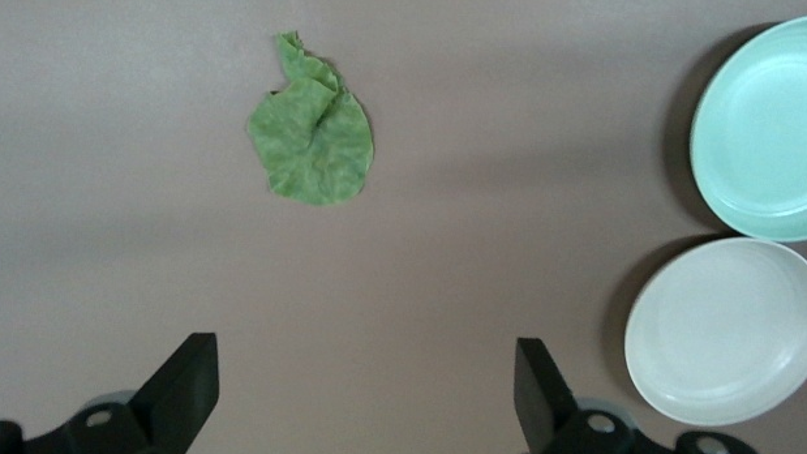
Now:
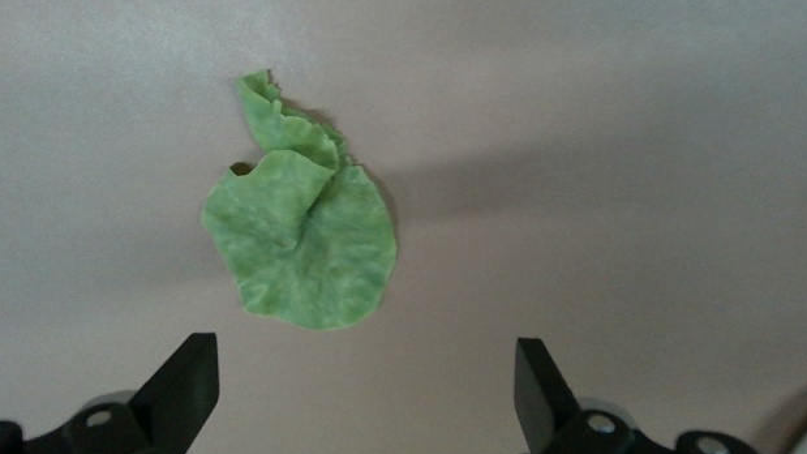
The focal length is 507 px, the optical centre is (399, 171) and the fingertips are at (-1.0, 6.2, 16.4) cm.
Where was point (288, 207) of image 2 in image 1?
[305, 115]
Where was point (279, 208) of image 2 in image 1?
[300, 117]
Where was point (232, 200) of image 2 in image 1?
[268, 114]
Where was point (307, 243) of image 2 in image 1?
[315, 144]
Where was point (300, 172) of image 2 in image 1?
[315, 92]
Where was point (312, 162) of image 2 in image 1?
[322, 85]
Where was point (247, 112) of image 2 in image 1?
[281, 57]
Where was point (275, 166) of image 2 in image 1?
[299, 87]
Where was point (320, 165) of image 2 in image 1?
[327, 87]
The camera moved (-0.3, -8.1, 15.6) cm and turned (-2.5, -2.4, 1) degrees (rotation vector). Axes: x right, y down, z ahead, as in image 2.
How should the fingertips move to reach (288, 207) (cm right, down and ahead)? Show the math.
Same point in image 1: (305, 115)
Lens distortion: small
Without the rotation = (305, 115) rotated by (2.5, 2.4, -1) degrees = (325, 94)
Shift in y = 94 - 207 = -113 px
Pixels from centre = 94 - 171 = -77 px
Depth = (focal length * move down - pixels from centre * move ahead) / shift = (507 * (-8.1) - (-77) * 15.6) / (-113) = (-4106.7 - (-1201.2)) / (-113) = -2905.5 / (-113) = 25.7 cm
Right of the camera = (x - centre x) * depth / focal length = (288 - 399) * 25.7 / 507 = -5.6 cm
Down from the camera = (y - centre y) * depth / focal length = (207 - 171) * 25.7 / 507 = 1.8 cm
Offset = (right, down, depth) - fingertips = (-5.6, 1.8, 25.7) - (-1.0, 6.2, 16.4) = (-4.6, -4.4, 9.3) cm
Would the fingertips close on that exact spot? no
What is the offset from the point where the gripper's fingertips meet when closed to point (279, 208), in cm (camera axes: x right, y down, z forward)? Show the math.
Same point in image 1: (300, 117)
Lens distortion: small
Without the rotation = (300, 117) rotated by (2.5, 2.4, -1) degrees = (320, 97)
Shift in y = 97 - 208 = -111 px
Pixels from centre = 97 - 171 = -74 px
Depth = (focal length * move down - pixels from centre * move ahead) / shift = (507 * (-8.1) - (-74) * 15.6) / (-111) = (-4106.7 - (-1154.4)) / (-111) = -2952.3 / (-111) = 26.6 cm
Right of the camera = (x - centre x) * depth / focal length = (279 - 399) * 26.6 / 507 = -6.3 cm
Down from the camera = (y - centre y) * depth / focal length = (208 - 171) * 26.6 / 507 = 1.9 cm
Offset = (right, down, depth) - fingertips = (-6.3, 1.9, 26.6) - (-1.0, 6.2, 16.4) = (-5.3, -4.3, 10.2) cm
Would the fingertips close on that exact spot? no
